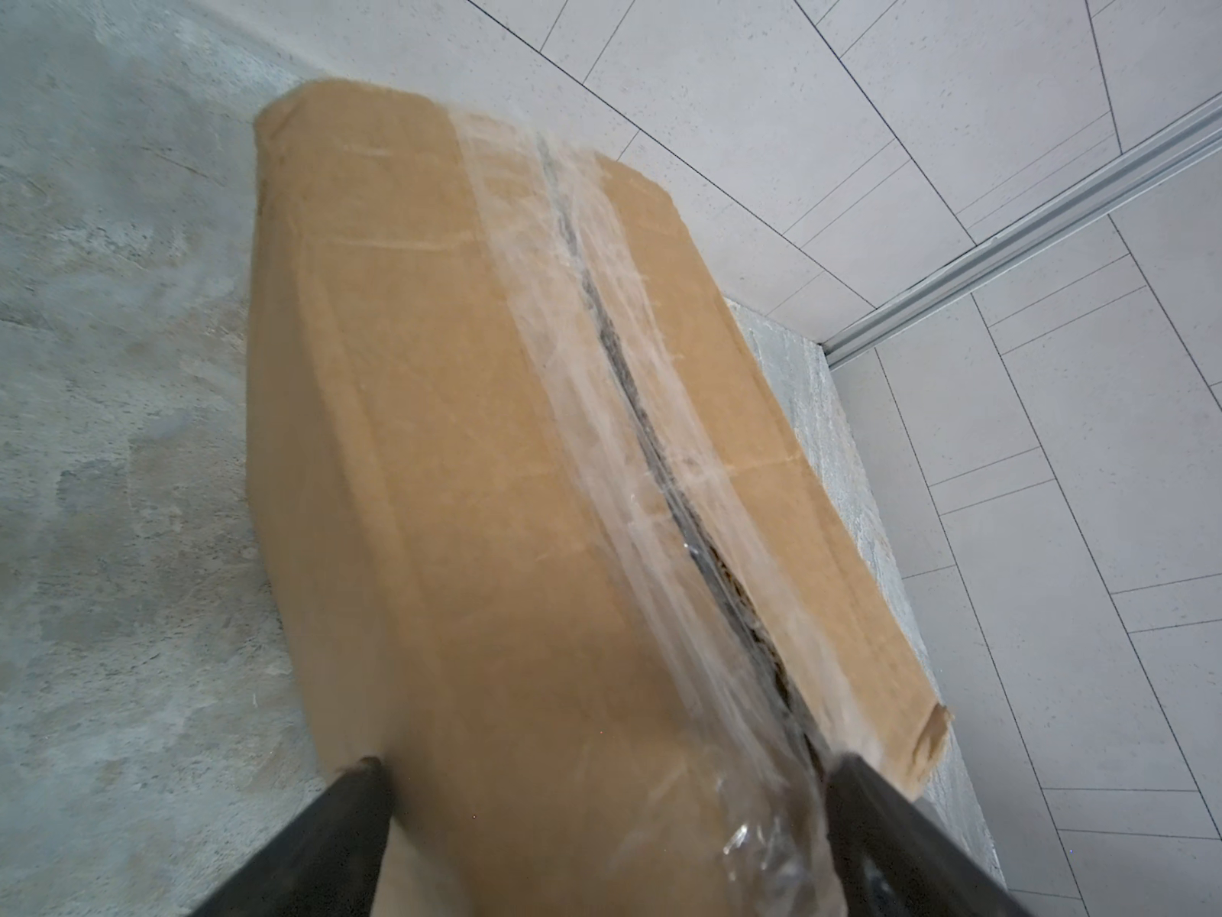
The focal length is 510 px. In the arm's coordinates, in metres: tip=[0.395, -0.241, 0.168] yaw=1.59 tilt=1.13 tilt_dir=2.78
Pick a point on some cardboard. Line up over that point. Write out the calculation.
Cardboard: at (475, 651)
Going straight down, the gripper lands at: (602, 784)
Error right in the image ~ -0.032 m
Error up in the image ~ 0.017 m
Image right, in the arm's axes = (cos(yaw), sin(yaw)) = (cos(1.59), sin(1.59)) = (-0.019, 1.000)
Image up, in the arm's axes = (-sin(yaw), cos(yaw)) = (-1.000, -0.019)
Move = error right * image right + error up * image up = -0.032 * (-0.019, 1.000) + 0.017 * (-1.000, -0.019) = (-0.016, -0.032) m
New position = tip + move = (0.395, -0.241) + (-0.016, -0.032) = (0.379, -0.273) m
Distance to move = sqrt((-0.016)**2 + (-0.032)**2) = 0.036 m
Already lined up (within 0.02 m)? 0.036 >= 0.02, so no
